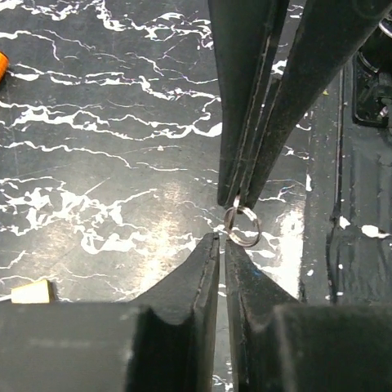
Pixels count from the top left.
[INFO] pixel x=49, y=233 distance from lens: 0.358 meters.
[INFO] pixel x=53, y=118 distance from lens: 0.410 meters.
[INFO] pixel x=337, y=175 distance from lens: 0.377 meters.
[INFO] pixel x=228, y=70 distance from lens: 0.084 meters.
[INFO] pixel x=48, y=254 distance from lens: 0.350 meters.
